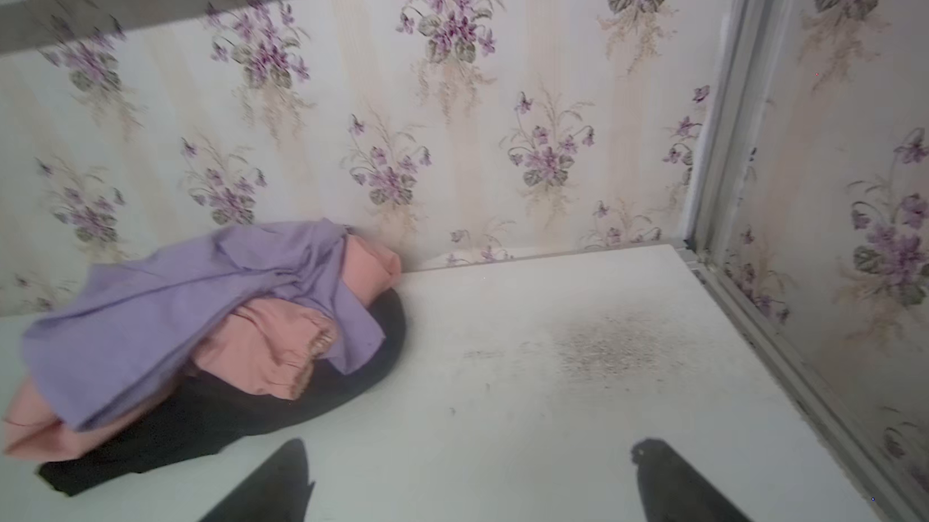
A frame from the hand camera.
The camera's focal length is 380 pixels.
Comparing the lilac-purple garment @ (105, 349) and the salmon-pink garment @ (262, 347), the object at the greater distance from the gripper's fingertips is the lilac-purple garment.
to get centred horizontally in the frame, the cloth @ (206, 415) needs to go right.
